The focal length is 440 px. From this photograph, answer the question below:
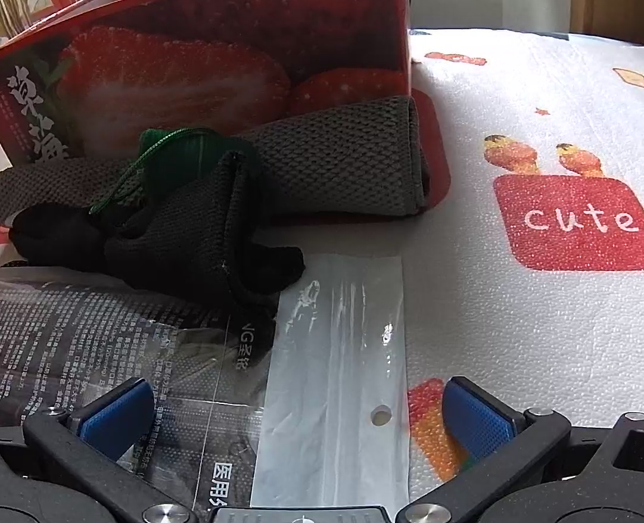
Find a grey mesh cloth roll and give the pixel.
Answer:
(336, 161)

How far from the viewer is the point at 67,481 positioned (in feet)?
0.210

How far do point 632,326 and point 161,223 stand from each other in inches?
8.01

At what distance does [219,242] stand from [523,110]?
0.258 metres

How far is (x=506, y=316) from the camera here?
6.83 inches

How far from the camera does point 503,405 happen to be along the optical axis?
0.337ft

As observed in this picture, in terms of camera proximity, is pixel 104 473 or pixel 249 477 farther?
pixel 249 477

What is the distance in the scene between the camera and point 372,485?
13.1 cm

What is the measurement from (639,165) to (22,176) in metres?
0.415

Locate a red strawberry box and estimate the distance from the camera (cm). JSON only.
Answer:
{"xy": [212, 61], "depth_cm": 20.9}

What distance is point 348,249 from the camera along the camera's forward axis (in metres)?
0.213

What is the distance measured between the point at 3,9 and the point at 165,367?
2.416 feet

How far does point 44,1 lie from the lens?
591 millimetres

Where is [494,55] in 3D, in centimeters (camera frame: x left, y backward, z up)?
(-17.1, -37.9, 20.2)

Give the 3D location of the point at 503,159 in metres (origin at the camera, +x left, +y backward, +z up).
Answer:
(-0.112, -0.253, 0.063)

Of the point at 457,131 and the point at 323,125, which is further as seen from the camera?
the point at 457,131

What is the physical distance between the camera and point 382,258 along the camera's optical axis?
0.206 meters

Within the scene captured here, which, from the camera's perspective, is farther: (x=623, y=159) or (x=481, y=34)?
(x=481, y=34)

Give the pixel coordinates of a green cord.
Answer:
(138, 164)

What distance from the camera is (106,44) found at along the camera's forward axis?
206 mm
